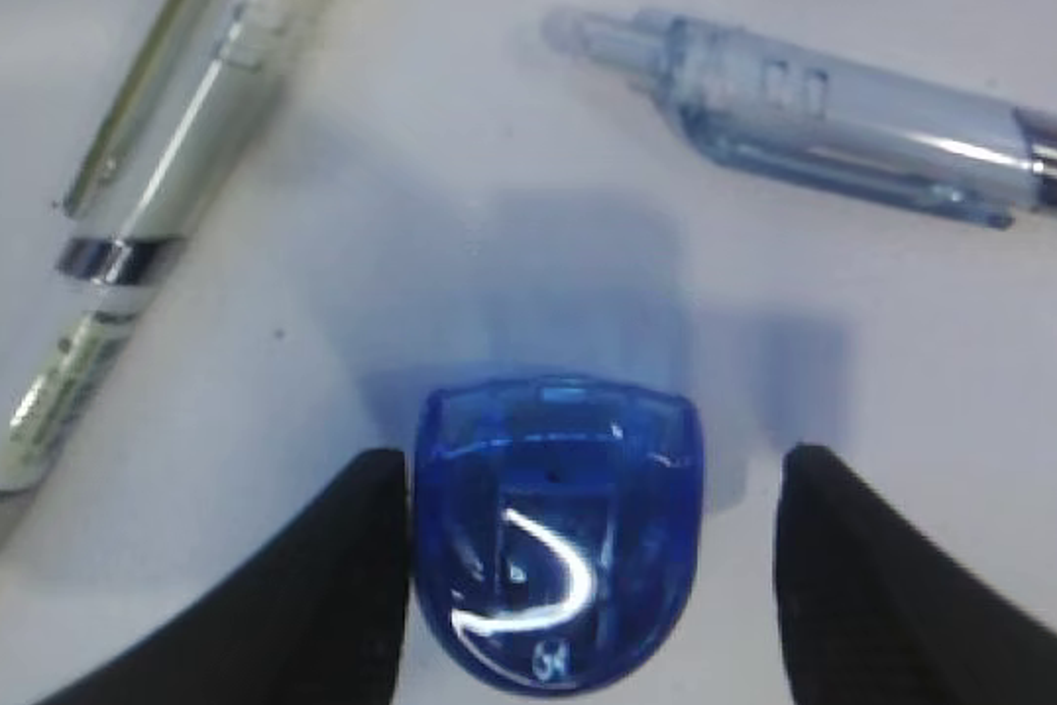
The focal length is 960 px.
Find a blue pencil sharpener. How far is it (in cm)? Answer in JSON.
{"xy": [555, 527], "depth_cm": 12.0}
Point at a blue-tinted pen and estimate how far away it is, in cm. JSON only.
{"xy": [873, 148], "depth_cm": 11.5}
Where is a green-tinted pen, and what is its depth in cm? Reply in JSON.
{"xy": [162, 160], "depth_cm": 11.3}
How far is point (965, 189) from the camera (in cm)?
11.7
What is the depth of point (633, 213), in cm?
12.5
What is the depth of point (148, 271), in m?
0.119
